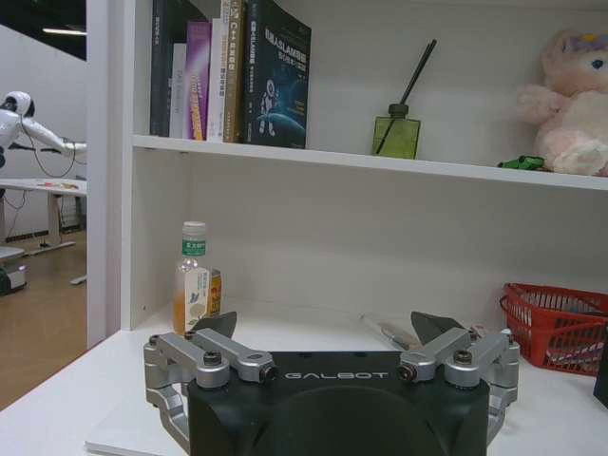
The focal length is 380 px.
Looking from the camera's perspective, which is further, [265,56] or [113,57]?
[113,57]

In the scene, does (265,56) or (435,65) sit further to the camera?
(435,65)

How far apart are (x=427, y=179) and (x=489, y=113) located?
189mm

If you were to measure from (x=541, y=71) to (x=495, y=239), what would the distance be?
0.34 metres

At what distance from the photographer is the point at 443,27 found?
2.373ft

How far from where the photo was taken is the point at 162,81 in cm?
63.3

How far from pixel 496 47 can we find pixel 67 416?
2.984ft

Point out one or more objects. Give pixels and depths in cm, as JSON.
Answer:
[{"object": "laptop", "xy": [123, 439], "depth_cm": 39.0}, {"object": "toy car", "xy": [522, 163], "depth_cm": 58.7}, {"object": "plush bear", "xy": [576, 104], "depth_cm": 63.5}]

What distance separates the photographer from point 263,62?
2.026 feet

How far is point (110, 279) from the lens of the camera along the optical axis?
0.90 m

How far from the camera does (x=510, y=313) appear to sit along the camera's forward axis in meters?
0.71

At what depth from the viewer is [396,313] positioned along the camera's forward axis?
0.82 meters

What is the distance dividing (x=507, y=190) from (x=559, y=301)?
0.863 feet

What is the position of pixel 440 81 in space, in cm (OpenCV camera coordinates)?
(26.7, -30.3, 74.1)

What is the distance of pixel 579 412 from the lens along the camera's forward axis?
534mm

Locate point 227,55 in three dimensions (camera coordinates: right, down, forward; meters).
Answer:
(-0.125, -0.285, 0.595)

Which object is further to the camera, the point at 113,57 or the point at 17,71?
the point at 17,71

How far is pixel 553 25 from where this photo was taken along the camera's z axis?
0.70 m
